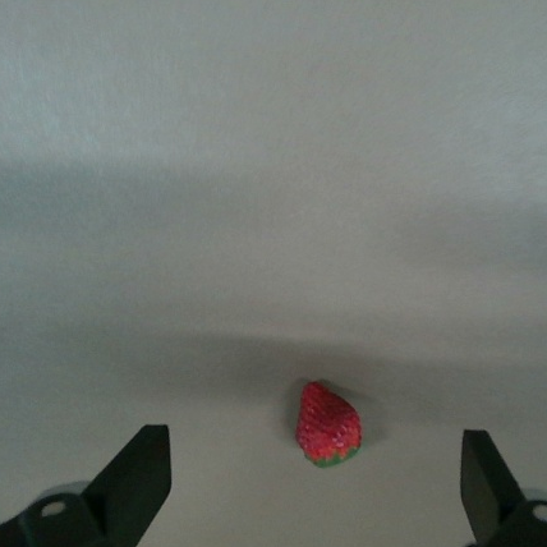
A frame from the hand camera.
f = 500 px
Q: Tell me how wide the red strawberry is.
A: About 2.8 cm.
Q: Camera-to-red strawberry range?
A: About 22.3 cm.
